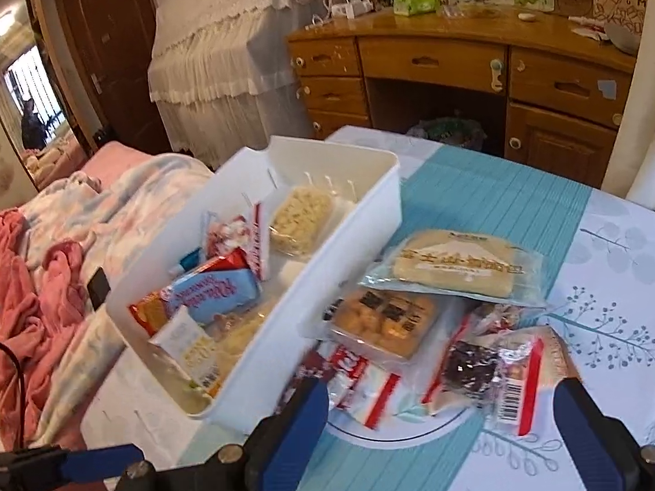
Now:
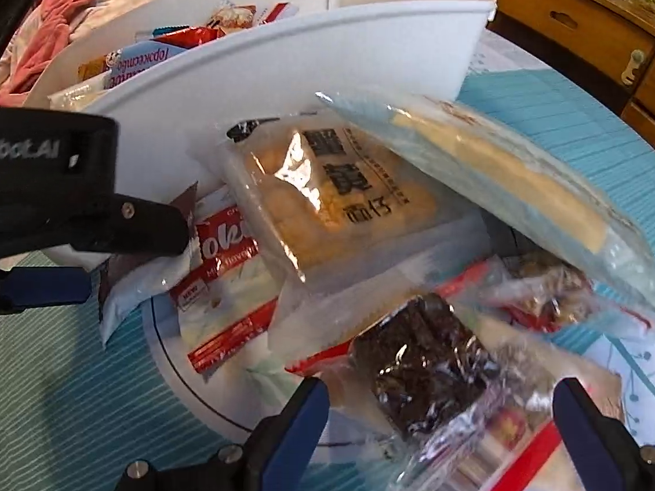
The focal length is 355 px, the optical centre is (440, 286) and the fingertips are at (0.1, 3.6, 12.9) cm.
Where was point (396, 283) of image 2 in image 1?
[439, 345]
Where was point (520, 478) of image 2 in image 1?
[532, 388]
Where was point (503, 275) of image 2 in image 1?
[477, 319]
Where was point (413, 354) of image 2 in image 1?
[464, 366]
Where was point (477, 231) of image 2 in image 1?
[458, 303]
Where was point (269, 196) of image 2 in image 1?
[363, 336]
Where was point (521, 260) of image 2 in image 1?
[481, 307]
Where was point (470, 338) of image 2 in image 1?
[480, 348]
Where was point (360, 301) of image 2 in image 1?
[430, 361]
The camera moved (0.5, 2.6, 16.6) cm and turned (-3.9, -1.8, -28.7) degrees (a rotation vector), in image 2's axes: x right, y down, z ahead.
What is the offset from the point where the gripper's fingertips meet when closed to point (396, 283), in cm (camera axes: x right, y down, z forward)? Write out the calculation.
Match in image 1: (439, 345)
Lens distortion: small
Without the rotation = (439, 345) rotated by (3.9, 1.8, 28.7) degrees = (428, 316)
Shift in y = 316 - 283 = 33 px
Pixels from centre = 316 - 286 = 30 px
Depth = (focal length * move down - pixels from centre * move ahead) / shift = (355 * 2.6 - 30 * 16.6) / 33 = (923 - 498) / 33 = 425 / 33 = 12.9 cm
Right of the camera = (x - centre x) * depth / focal length = (396 - 440) * 12.9 / 355 = -1.6 cm
Down from the camera = (y - centre y) * depth / focal length = (283 - 286) * 12.9 / 355 = -0.1 cm
Offset = (right, down, depth) - fingertips = (-1.6, -0.1, 12.9) - (0.1, 3.6, 12.9) = (-1.7, -3.7, 0.0) cm
Is that point where the fingertips would close? no
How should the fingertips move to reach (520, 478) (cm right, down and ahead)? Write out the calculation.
Match in image 1: (532, 388)
Lens distortion: too large to triangulate
Estimated depth ≈ 11.1 cm
Right of the camera ≈ 2.9 cm
Down from the camera ≈ 6.8 cm
Offset = (right, down, depth) - fingertips = (2.9, 6.8, 11.1) - (0.1, 3.6, 12.9) = (2.8, 3.2, -1.8) cm
Is that point where the fingertips would close? no
